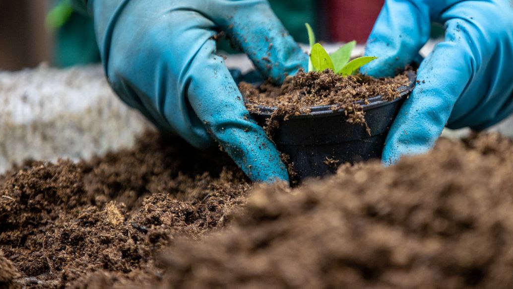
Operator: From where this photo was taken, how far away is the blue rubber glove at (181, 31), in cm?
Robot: Depth: 43.8 centimetres.
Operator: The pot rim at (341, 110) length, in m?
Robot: Roughly 0.084 metres at its longest.
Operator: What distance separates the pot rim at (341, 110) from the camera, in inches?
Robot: The camera is 15.0 inches from the pot rim at (341, 110).
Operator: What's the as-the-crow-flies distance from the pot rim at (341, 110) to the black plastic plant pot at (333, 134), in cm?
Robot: About 1.6 centimetres.
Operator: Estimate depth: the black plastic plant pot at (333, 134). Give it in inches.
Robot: I'd say 15.4 inches.
